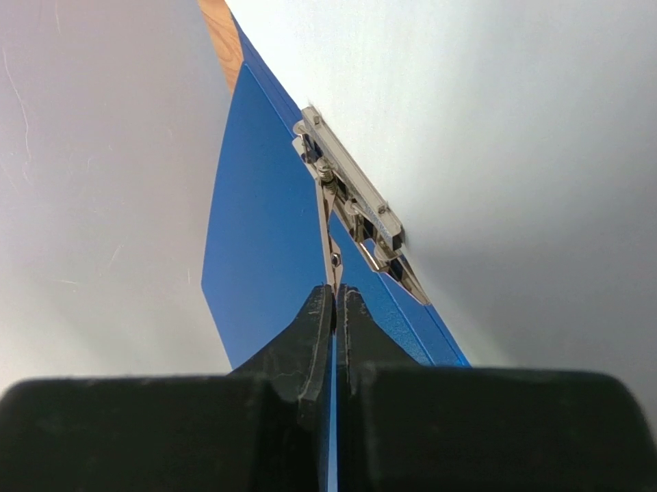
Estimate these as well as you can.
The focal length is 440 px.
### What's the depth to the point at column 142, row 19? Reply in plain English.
The point at column 142, row 19 lies at roughly 40.0 centimeters from the camera.

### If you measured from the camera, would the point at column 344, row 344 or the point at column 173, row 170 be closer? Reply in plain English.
For the point at column 344, row 344 versus the point at column 173, row 170, closer to the camera is the point at column 344, row 344.

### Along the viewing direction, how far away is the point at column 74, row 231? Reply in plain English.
In this image, the depth of the point at column 74, row 231 is roughly 46.8 centimeters.

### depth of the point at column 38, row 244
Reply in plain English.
From the viewpoint of this photo, the point at column 38, row 244 is 45.8 centimeters away.

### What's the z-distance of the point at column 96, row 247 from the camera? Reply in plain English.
From where the picture was taken, the point at column 96, row 247 is about 48.8 centimeters away.

